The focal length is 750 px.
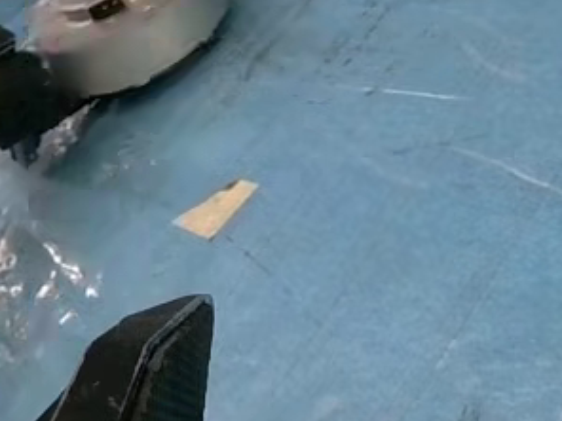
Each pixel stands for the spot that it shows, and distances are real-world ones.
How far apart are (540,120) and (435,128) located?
0.032m

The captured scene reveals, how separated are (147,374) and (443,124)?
15.6cm

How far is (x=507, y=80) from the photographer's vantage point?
0.689 ft

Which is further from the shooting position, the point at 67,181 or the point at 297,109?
the point at 67,181

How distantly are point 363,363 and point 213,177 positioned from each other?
112 mm

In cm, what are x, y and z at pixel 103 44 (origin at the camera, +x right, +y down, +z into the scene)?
(-7.3, -6.9, 31.9)

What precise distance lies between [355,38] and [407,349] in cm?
14.0

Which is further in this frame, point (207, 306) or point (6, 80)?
point (6, 80)

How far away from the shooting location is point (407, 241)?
0.628 feet

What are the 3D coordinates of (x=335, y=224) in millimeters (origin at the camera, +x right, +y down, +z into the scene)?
(16, 4, 212)

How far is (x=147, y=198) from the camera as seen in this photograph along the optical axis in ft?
0.934

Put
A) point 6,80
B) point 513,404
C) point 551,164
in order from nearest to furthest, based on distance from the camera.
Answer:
1. point 513,404
2. point 551,164
3. point 6,80

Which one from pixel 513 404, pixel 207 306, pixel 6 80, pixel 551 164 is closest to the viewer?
pixel 207 306

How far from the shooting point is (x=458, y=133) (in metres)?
0.207

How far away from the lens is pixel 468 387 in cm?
15.4

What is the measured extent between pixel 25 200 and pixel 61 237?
53mm

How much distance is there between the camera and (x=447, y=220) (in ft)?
0.618

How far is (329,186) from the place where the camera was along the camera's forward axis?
0.225m

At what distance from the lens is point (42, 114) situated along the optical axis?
32.0 centimetres

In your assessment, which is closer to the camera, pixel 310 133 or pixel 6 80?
pixel 310 133

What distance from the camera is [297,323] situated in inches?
7.68

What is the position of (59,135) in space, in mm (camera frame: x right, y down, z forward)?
(-108, -36, 378)

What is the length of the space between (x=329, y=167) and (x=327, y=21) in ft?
0.289
